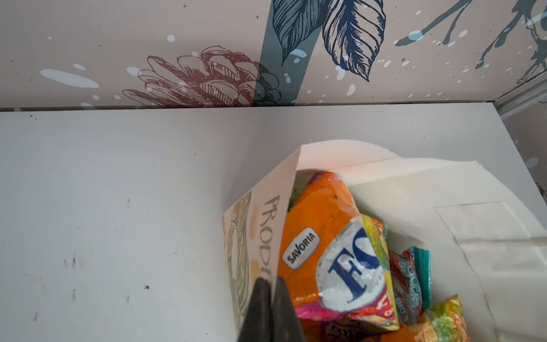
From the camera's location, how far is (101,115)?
371 millimetres

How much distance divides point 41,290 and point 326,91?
1.696ft

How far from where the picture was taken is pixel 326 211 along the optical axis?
0.499ft

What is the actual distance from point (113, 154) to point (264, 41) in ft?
0.921

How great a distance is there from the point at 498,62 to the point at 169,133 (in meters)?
0.655

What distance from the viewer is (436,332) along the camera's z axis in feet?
0.564

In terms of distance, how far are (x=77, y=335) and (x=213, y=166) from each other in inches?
9.97

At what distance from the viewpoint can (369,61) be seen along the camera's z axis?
41.3 cm

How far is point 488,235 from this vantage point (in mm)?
183

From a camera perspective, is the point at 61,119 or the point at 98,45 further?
the point at 61,119

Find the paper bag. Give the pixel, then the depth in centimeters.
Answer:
(478, 221), 18.1 centimeters

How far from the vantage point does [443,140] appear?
517 millimetres

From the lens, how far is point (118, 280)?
31.5 cm

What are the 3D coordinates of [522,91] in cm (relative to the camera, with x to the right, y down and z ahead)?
(59.4, -17.9, 56.6)

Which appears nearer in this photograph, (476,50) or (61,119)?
(61,119)

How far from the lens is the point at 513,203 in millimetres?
164

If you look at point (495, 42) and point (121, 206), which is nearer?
point (121, 206)

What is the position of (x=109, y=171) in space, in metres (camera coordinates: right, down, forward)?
(-0.248, 0.000, 0.351)
